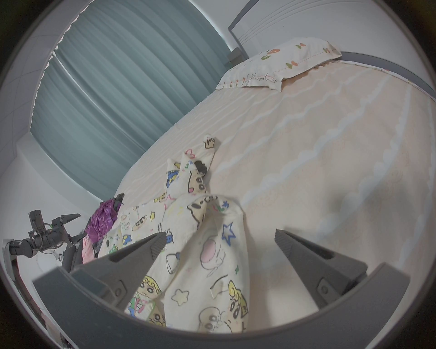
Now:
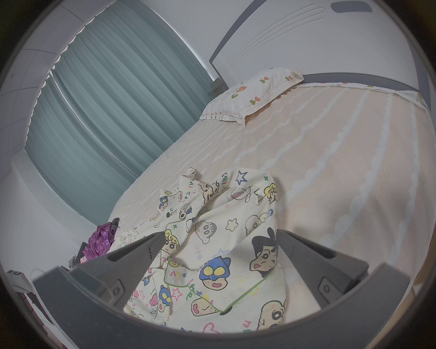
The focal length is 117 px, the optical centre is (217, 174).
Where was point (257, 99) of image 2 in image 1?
[294, 64]
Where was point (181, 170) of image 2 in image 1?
[196, 139]
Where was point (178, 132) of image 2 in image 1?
[190, 104]
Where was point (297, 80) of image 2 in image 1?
[334, 55]
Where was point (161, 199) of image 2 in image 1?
[169, 174]
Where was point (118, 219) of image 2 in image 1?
[122, 194]
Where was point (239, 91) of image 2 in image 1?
[271, 53]
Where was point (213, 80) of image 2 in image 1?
[231, 50]
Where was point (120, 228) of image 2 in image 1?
[123, 205]
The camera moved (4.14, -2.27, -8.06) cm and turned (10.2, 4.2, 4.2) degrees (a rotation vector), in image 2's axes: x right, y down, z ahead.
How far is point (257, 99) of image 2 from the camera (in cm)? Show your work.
Match in image 1: (294, 64)
Lens distortion: too large to triangulate
Estimated depth ~ 38.3 cm
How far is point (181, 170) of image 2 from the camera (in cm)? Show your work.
Match in image 1: (196, 139)
Lens distortion: small
Without the rotation = (196, 139) rotated by (-10.2, -4.2, -4.2) degrees = (186, 162)
Shift in y = 162 - 170 = -8 px, too small to triangulate
Estimated depth ~ 46.5 cm
